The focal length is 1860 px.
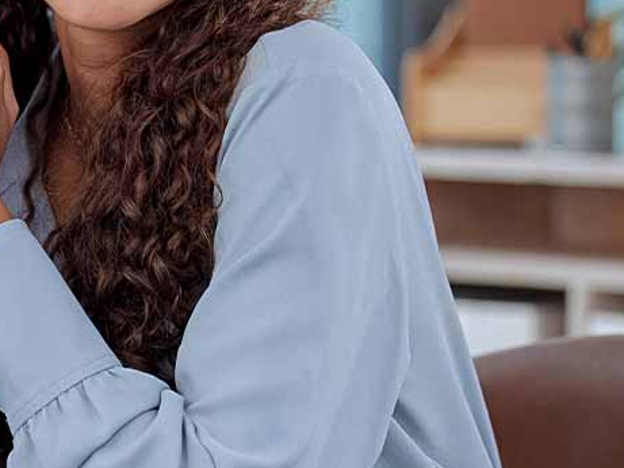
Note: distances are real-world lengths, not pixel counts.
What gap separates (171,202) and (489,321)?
1.51 meters

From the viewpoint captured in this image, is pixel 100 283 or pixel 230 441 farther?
pixel 100 283

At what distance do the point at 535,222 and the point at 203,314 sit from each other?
1976 mm

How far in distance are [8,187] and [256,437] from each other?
0.40 m

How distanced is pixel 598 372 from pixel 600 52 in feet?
5.14

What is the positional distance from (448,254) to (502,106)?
0.33 m

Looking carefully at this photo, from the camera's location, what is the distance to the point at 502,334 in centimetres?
273

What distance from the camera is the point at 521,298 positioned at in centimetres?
282

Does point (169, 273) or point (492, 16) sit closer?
point (169, 273)

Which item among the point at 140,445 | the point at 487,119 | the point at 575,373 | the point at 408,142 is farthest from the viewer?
the point at 487,119

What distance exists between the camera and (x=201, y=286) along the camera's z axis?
4.25ft

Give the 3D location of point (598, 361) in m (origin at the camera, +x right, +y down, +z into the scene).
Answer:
(0.23, 0.10, 1.56)

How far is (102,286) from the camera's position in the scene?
130cm

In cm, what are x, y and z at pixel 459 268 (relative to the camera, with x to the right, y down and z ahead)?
(21, 5, 276)

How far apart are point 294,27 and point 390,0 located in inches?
82.8

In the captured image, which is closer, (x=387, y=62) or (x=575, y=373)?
(x=575, y=373)

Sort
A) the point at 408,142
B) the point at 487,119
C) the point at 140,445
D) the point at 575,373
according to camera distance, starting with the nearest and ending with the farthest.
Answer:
1. the point at 140,445
2. the point at 408,142
3. the point at 575,373
4. the point at 487,119

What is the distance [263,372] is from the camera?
43.6 inches

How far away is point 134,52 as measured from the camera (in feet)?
4.57

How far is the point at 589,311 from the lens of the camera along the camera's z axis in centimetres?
267

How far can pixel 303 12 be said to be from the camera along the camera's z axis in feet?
4.60

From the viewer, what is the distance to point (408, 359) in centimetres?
118

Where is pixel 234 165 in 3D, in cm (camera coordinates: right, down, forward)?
(-5, -4, 120)
